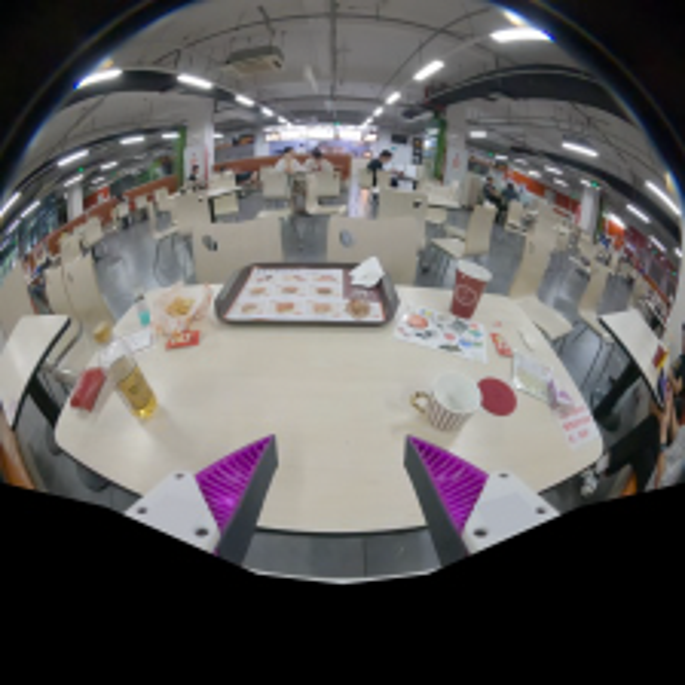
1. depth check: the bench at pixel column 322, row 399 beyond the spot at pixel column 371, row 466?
yes
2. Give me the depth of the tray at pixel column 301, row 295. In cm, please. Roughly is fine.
67
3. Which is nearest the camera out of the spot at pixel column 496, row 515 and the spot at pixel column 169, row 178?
spot at pixel column 496, row 515
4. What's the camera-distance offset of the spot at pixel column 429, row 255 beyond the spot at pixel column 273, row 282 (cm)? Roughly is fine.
219
